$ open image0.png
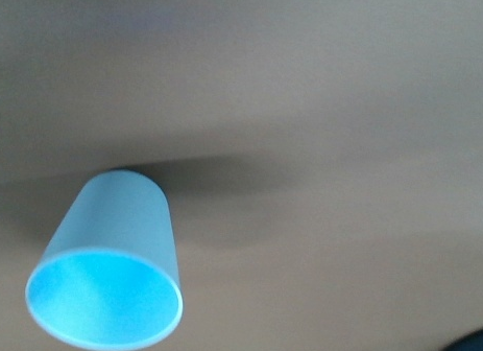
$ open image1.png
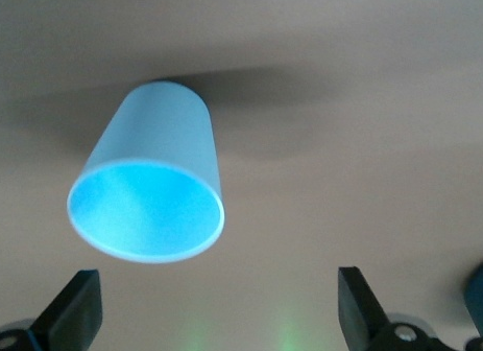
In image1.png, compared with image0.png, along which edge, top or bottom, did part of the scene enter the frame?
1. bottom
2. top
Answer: 1
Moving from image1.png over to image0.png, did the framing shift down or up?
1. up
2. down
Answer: 1
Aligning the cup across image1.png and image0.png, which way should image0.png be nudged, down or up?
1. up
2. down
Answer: 1
